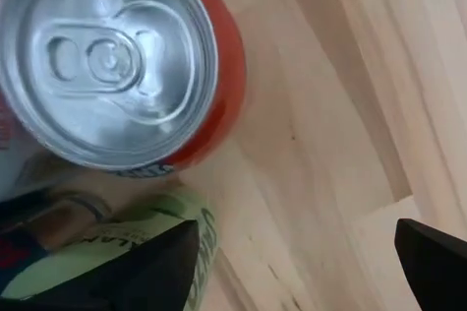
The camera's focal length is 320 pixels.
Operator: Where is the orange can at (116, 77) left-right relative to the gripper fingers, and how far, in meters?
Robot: left: 0.050 meters
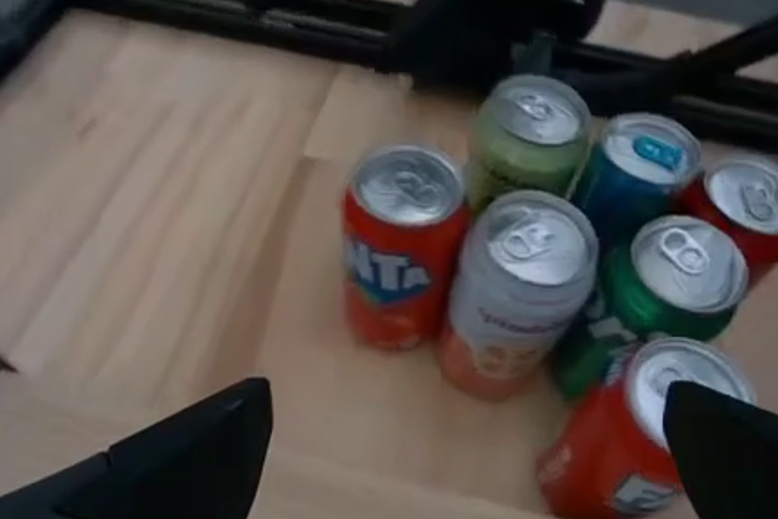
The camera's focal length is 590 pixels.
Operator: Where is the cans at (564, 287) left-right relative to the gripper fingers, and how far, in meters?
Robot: right: 0.053 meters
